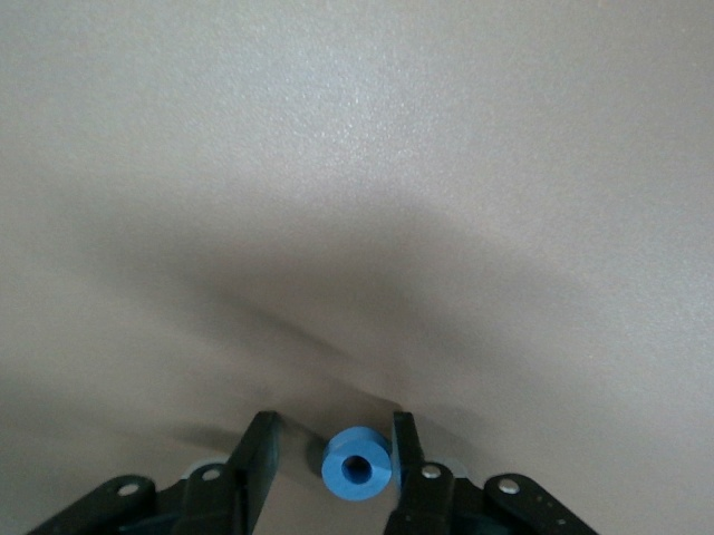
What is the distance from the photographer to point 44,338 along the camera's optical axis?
0.14 m

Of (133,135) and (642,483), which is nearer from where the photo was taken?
(133,135)

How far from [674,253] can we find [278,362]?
0.465 feet

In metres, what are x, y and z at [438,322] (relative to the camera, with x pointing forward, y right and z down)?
(0.149, 0.027, 0.017)

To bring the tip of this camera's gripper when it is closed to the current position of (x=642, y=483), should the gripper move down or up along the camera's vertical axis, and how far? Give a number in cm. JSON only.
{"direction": "down", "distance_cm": 1.9}

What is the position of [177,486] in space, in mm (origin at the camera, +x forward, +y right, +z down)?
(119, -51, 60)

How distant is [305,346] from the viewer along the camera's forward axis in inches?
5.84

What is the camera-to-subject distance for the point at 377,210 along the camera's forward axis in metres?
0.14

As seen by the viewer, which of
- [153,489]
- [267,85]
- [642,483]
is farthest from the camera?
[642,483]

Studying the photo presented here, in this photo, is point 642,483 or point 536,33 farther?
point 642,483

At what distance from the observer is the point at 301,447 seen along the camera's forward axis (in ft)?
0.51

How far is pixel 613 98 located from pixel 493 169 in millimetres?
44

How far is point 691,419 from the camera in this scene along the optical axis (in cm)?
16.1

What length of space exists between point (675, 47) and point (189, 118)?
0.15 metres

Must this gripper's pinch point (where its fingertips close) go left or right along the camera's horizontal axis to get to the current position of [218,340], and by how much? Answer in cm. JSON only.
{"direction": "left", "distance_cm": 3.8}

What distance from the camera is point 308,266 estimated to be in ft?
0.47

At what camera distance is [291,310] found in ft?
0.48

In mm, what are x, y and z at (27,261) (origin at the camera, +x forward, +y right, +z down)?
(139, -108, -4)

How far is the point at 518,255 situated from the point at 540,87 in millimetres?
54

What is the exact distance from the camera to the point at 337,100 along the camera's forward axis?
134mm

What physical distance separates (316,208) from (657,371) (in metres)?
0.14

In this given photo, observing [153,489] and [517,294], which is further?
[517,294]

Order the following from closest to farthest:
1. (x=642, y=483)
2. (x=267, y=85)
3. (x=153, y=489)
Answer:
(x=153, y=489) → (x=267, y=85) → (x=642, y=483)

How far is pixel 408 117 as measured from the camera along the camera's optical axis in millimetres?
136

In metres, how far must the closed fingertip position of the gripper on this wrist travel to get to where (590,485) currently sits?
0.10

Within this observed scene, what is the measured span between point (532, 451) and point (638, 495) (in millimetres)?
48

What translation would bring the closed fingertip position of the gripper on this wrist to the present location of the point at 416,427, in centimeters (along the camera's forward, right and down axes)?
(-0.8, 3.1, -0.6)
